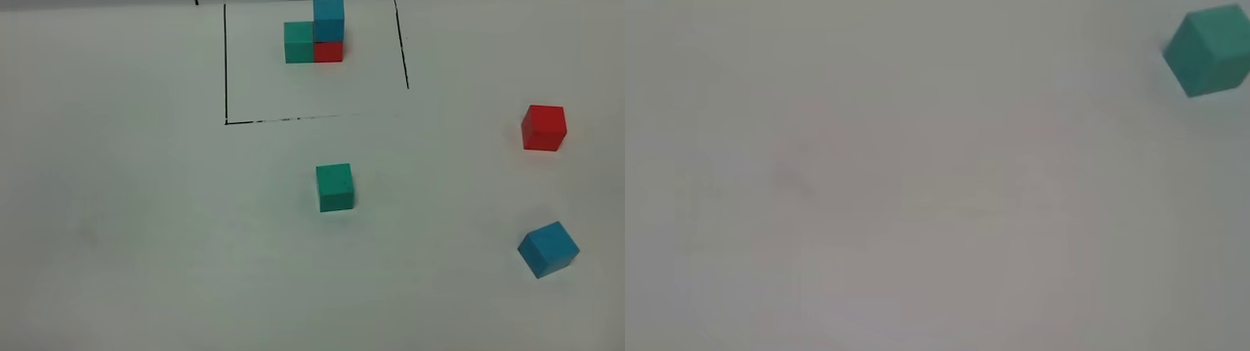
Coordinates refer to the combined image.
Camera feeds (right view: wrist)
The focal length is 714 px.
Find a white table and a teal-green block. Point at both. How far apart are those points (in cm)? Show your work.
White table: at (879, 170), depth ≈ 42.2 cm
Teal-green block: at (1215, 48), depth ≈ 44.5 cm
Difference across the image ≈ 22.0 cm
Depth difference = 44.5 - 42.2 = 2.3 cm
Total distance = sqrt(difference across the image^2 + depth difference^2) = sqrt(22.0^2 + 2.3^2) = 22.1 cm
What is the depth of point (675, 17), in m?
0.46
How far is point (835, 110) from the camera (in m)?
0.44
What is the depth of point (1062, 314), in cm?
38.7
